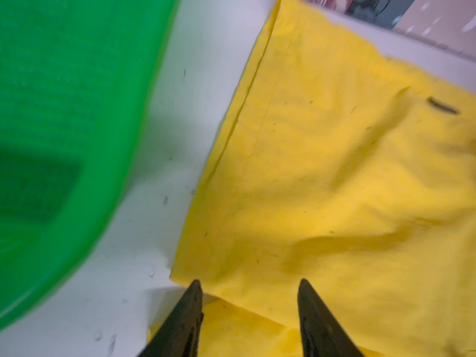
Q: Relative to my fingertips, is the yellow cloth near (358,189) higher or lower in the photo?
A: higher
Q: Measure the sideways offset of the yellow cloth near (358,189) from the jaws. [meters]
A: 0.108 m to the right
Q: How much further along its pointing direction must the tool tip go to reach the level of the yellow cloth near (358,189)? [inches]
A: 4.1 in
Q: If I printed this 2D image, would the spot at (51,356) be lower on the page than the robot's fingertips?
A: yes
